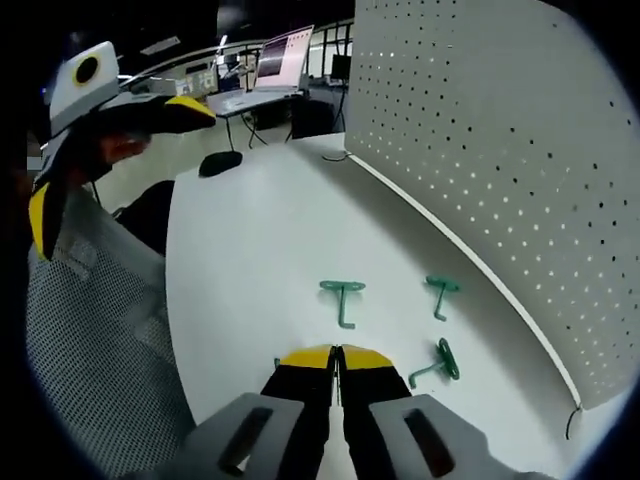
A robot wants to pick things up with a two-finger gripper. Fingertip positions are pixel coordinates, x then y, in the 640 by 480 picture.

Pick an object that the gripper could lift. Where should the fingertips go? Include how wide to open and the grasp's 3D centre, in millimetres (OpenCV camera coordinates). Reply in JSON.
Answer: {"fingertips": [[433, 331], [456, 390]], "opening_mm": 66, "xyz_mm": [105, 107, 155]}

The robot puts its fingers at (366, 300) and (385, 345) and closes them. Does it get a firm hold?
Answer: No

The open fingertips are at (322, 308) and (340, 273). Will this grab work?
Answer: Yes

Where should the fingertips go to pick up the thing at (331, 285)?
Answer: [[333, 273], [359, 318]]

